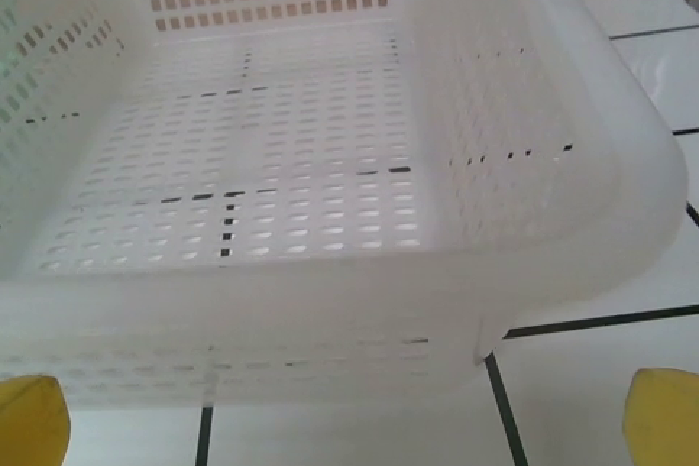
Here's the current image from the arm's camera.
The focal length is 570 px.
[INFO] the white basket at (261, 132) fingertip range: 24 cm
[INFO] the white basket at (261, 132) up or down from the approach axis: down
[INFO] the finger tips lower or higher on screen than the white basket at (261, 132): lower
